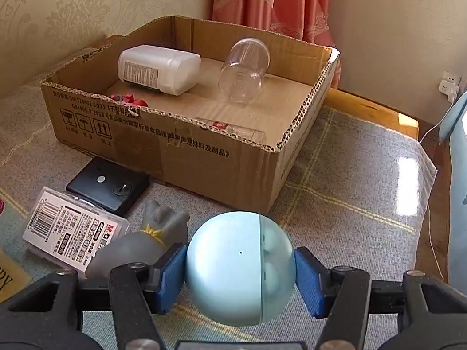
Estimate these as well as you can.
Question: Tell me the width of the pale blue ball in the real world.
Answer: approximately 4.4 cm

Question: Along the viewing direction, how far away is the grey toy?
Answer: approximately 22.0 cm

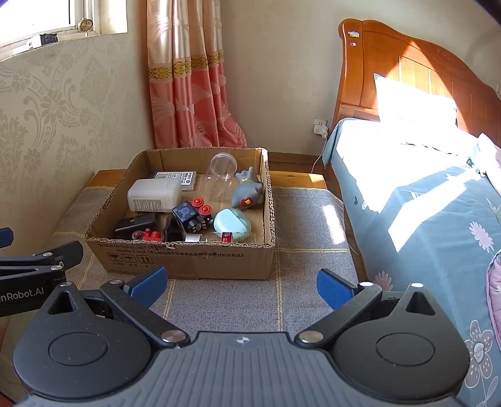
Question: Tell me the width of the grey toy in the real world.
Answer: approximately 4.8 cm

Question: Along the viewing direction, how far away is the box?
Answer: approximately 27.8 cm

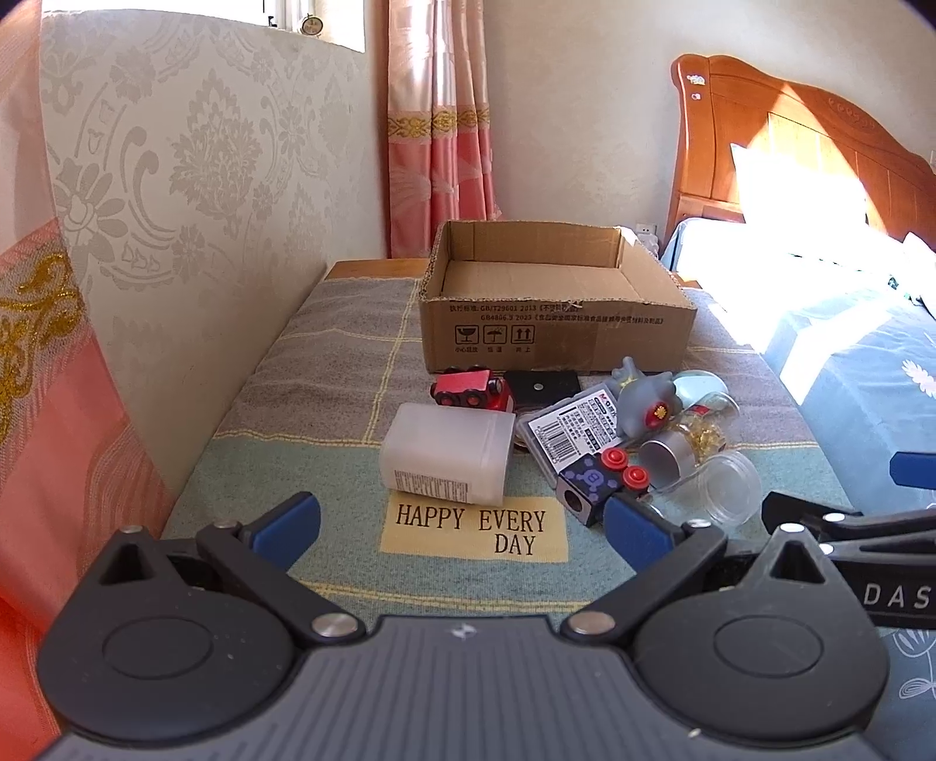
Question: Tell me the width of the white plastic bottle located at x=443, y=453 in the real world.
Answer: approximately 8.2 cm

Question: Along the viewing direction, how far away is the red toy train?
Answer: approximately 30.6 cm

